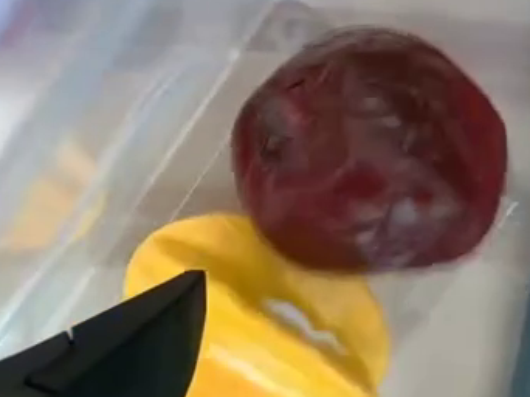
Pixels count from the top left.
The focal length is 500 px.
Horizontal move in the image needed to bring the round dark red fruit at x=372, y=149 to the yellow-orange slice: left.
Gripper direction (vertical, image) to get away from the yellow-orange slice: up.
Toward the round dark red fruit at x=372, y=149, the yellow-orange slice must move in the image in this vertical direction: up.
